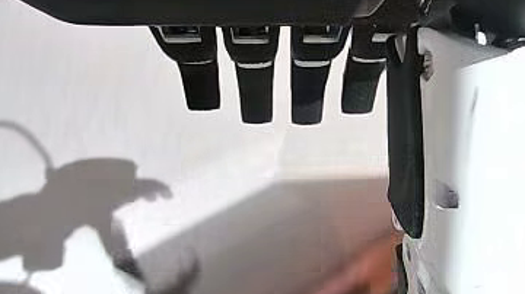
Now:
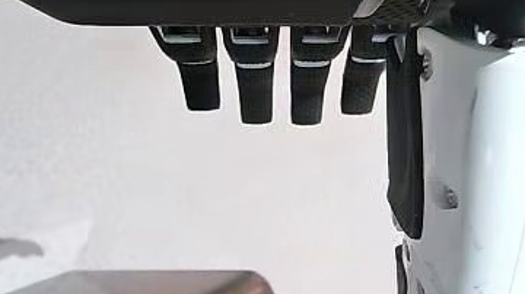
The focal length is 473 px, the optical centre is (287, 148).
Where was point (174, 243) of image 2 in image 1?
[369, 139]
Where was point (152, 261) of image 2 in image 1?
[352, 157]
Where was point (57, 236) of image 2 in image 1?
[272, 144]
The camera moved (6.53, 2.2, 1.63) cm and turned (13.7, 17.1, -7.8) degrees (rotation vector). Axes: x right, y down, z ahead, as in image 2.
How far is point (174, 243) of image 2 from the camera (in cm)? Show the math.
Match in image 1: (369, 139)
Lens distortion: small
Corrected for the turn = (369, 139) rotated by (-13.7, -17.1, 7.8) degrees = (219, 256)
Parallax in x = 219 - 174 = 45 px
Pixels from centre = 219 - 287 = -68 px
Depth = (focal length * move right - pixels from centre * move ahead) / parallax = (473 * 6.53 - (-68) * 1.63) / 45 = (3088.69 - (-110.84)) / 45 = 3199.53 / 45 = 71.1 cm
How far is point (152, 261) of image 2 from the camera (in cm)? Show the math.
Match in image 1: (352, 157)
Lens distortion: small
Corrected for the turn = (352, 157) rotated by (-13.7, -17.1, 7.8) degrees = (199, 273)
Parallax in x = 199 - 152 = 47 px
Pixels from centre = 199 - 287 = -88 px
Depth = (focal length * move right - pixels from centre * move ahead) / parallax = (473 * 6.53 - (-88) * 1.63) / 47 = (3088.69 - (-143.44)) / 47 = 3232.13 / 47 = 68.8 cm
